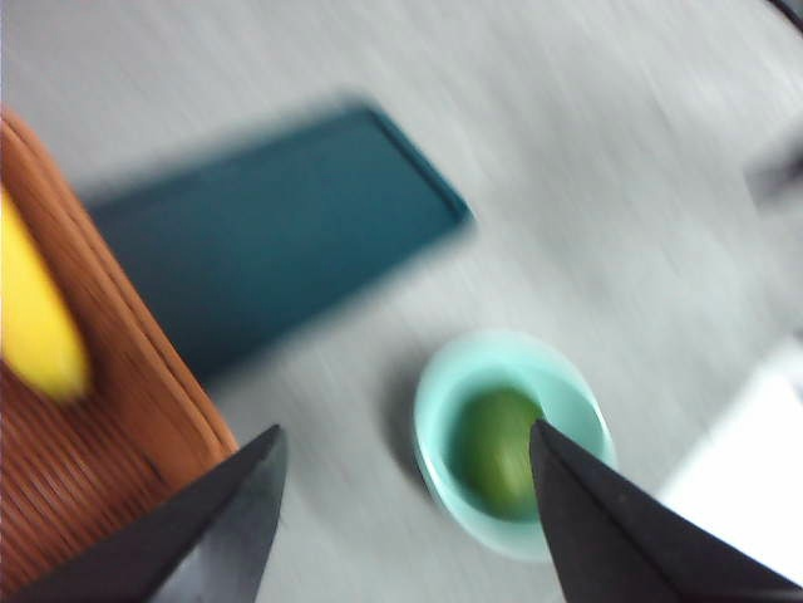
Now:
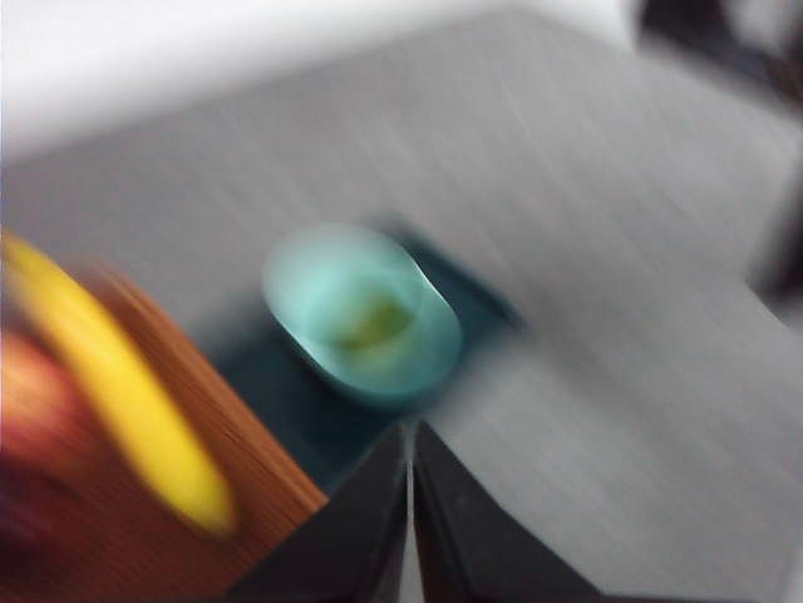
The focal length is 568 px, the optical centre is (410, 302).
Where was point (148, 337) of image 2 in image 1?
[33, 190]
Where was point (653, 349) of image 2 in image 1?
[602, 283]
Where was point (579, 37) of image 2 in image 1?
out of view
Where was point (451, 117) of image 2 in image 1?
out of view
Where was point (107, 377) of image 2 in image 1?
out of view
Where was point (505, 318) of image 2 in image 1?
[459, 223]
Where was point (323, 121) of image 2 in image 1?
out of view
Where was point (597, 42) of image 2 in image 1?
out of view
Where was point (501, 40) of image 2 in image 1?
out of view
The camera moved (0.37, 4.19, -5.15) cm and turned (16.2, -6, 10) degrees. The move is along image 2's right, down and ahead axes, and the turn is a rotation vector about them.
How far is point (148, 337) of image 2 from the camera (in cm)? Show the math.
Match in image 1: (33, 190)
Lens distortion: small
With the camera's turn undone = (33, 190) rotated by (-16.2, 6, -10) degrees = (114, 411)
Shift in y = 411 - 337 = 74 px
Pixels from centre = 411 - 302 = 109 px
Depth = (focal length * move down - pixels from centre * move ahead) / shift = (568 * 4.19 - 109 * (-5.15)) / 74 = (2379.92 - (-561.35)) / 74 = 2941.27 / 74 = 39.7 cm
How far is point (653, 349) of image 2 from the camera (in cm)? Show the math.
Match in image 1: (602, 283)
Lens distortion: small
With the camera's turn undone = (602, 283) rotated by (-16.2, 6, -10) degrees = (684, 407)
Shift in y = 407 - 349 = 58 px
Pixels from centre = 407 - 302 = 105 px
Depth = (focal length * move down - pixels from centre * move ahead) / shift = (568 * 4.19 - 105 * (-5.15)) / 58 = (2379.92 - (-540.75)) / 58 = 2920.67 / 58 = 50.4 cm
